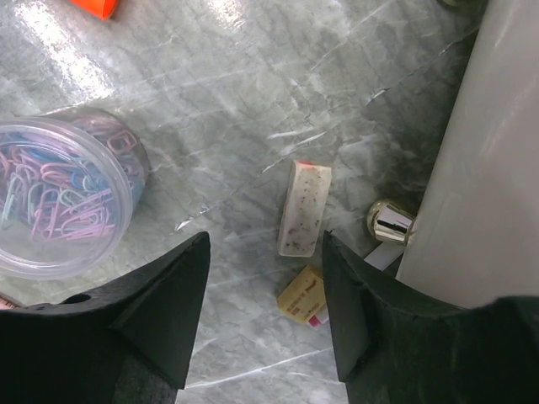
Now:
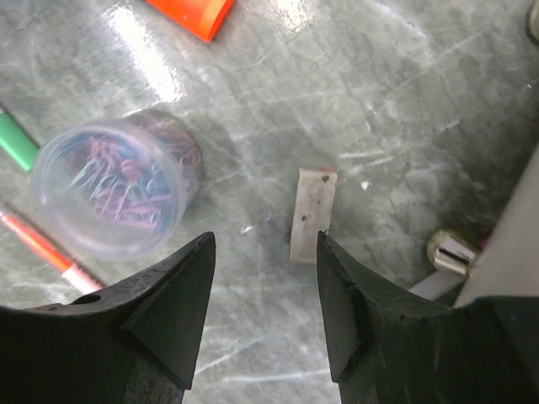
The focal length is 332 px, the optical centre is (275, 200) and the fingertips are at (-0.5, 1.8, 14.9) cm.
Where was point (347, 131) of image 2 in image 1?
[274, 110]
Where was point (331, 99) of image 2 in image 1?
[252, 77]
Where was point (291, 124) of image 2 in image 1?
[214, 107]
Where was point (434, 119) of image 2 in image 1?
[359, 91]
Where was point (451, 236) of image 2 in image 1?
[389, 207]
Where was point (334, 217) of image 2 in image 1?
[273, 202]
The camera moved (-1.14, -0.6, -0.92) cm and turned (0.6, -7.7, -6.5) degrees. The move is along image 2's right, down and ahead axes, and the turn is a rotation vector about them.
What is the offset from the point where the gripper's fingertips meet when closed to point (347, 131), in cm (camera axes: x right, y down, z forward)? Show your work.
Match in image 1: (274, 110)
Lens distortion: small
Corrected for the turn = (274, 110) rotated by (-0.6, 7.7, 6.5) degrees = (329, 116)
Parallax in x = 329 - 347 = -18 px
Pixels from centre = 329 - 275 = 54 px
Depth = (focal length * move right - pixels from centre * move ahead) / parallax = (332 * (-1.14) - 54 * (-0.92)) / (-18) = (-378.48 - (-49.68)) / (-18) = -328.8 / (-18) = 18.3 cm
Right of the camera = (x - centre x) * depth / focal length = (347 - 275) * 18.3 / 332 = 4.0 cm
Down from the camera = (y - centre y) * depth / focal length = (131 - 200) * 18.3 / 332 = -3.8 cm
Offset = (right, down, depth) - fingertips = (4.0, -3.8, 18.3) - (-0.5, 1.8, 14.9) = (4.5, -5.6, 3.4) cm
Would the fingertips close on that exact spot? no
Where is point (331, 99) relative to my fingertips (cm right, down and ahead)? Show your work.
Match in image 1: (252, 77)
Lens distortion: small
Corrected for the turn = (252, 77) rotated by (-0.6, 7.7, 6.5) degrees = (310, 81)
Parallax in x = 310 - 331 = -21 px
Pixels from centre = 310 - 275 = 35 px
Depth = (focal length * move right - pixels from centre * move ahead) / parallax = (332 * (-1.14) - 35 * (-0.92)) / (-21) = (-378.48 - (-32.2)) / (-21) = -346.28 / (-21) = 16.5 cm
Right of the camera = (x - centre x) * depth / focal length = (331 - 275) * 16.5 / 332 = 2.8 cm
Down from the camera = (y - centre y) * depth / focal length = (99 - 200) * 16.5 / 332 = -5.0 cm
Offset = (right, down, depth) - fingertips = (2.8, -5.0, 16.5) - (-0.5, 1.8, 14.9) = (3.3, -6.8, 1.6) cm
Would the fingertips close on that exact spot? no
